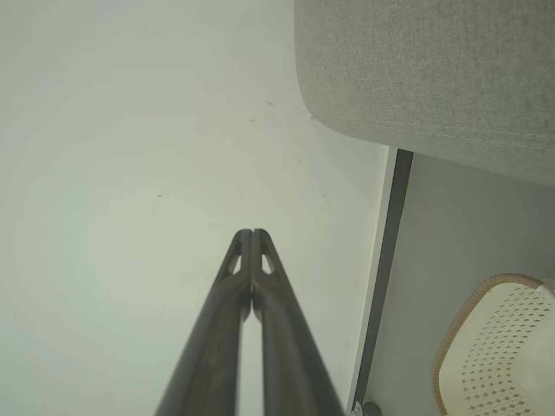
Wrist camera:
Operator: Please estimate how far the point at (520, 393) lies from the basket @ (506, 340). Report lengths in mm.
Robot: 126 millimetres
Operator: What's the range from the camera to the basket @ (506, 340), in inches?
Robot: 16.4 inches
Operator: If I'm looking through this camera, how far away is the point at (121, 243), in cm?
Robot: 64.5 centimetres
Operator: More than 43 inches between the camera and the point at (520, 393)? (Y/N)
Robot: N
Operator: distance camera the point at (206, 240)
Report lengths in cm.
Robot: 67.8 centimetres
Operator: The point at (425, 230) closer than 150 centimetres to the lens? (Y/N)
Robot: Y
